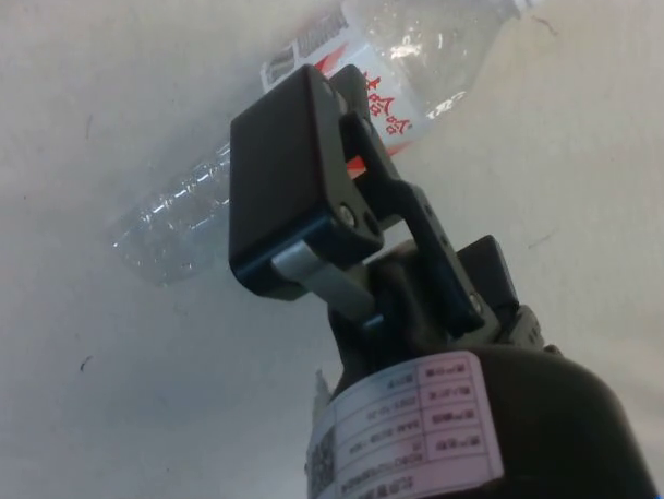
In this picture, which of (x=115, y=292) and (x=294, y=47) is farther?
(x=115, y=292)

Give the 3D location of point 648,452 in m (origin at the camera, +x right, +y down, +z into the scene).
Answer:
(0.257, 0.165, 0.542)

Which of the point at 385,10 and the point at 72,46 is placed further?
the point at 72,46

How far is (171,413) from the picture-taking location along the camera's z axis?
0.47m

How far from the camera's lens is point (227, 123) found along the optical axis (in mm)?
340

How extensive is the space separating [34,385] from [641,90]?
409 mm

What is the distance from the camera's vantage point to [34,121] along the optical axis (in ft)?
1.09

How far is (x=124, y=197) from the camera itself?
362mm

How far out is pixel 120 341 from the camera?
16.73 inches

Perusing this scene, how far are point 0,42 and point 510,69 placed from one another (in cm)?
24.2

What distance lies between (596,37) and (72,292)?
32.0 centimetres

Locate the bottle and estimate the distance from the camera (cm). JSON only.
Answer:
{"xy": [205, 192], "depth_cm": 29.7}

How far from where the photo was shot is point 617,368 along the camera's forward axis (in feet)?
1.56

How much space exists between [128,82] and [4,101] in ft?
0.20

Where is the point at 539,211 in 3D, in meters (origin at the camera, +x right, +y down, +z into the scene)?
(0.121, -0.022, 0.389)

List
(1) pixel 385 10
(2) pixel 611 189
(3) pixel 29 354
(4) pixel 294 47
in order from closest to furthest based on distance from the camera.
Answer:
(1) pixel 385 10 → (4) pixel 294 47 → (2) pixel 611 189 → (3) pixel 29 354

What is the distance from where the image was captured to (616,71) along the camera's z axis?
0.34m

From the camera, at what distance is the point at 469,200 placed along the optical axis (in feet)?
1.25
